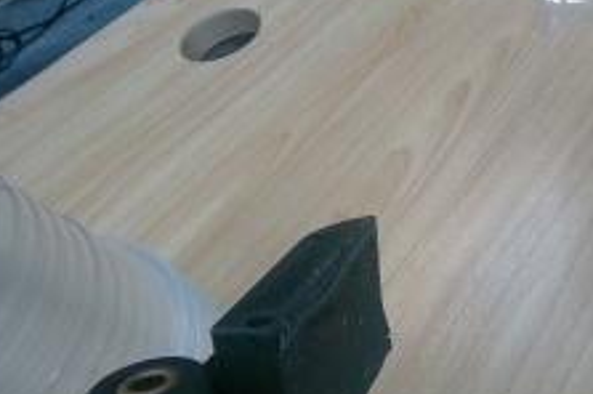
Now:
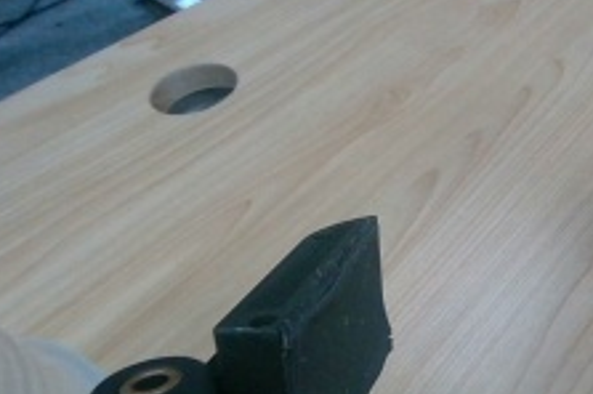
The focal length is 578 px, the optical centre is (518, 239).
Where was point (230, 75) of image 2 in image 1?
[253, 18]
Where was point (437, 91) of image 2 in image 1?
[459, 6]
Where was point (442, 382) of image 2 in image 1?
[494, 278]
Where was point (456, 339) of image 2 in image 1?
[503, 237]
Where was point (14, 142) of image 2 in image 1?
[63, 105]
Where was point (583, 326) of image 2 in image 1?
out of view
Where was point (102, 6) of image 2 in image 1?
out of view
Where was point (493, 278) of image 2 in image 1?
[534, 177]
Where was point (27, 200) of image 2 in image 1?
[83, 156]
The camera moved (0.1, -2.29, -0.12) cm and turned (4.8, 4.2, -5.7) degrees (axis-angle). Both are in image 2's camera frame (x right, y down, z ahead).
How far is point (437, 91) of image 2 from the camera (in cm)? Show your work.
In image 1: (459, 6)
Lens distortion: small
Corrected for the turn = (459, 6) rotated by (-4.8, -4.2, 5.7) degrees = (439, 52)
Shift in y = 52 − 91 = -39 px
Pixels from centre = 52 − 239 = -187 px
Depth = (focal length × move down − pixels from centre × move ahead) / shift = (578 × (-2.29) − (-187) × (-0.12)) / (-39) = (-1323.62 − 22.44) / (-39) = -1346.06 / (-39) = 34.5 cm
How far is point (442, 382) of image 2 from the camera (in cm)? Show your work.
In image 1: (494, 278)
Lens distortion: small
Corrected for the turn = (494, 278) rotated by (-4.8, -4.2, 5.7) degrees = (445, 323)
Shift in y = 323 − 382 = -59 px
Pixels from centre = 323 − 239 = 84 px
Depth = (focal length × move down − pixels from centre × move ahead) / shift = (578 × (-2.29) − 84 × (-0.12)) / (-59) = (-1323.62 − (-10.08)) / (-59) = -1313.54 / (-59) = 22.3 cm
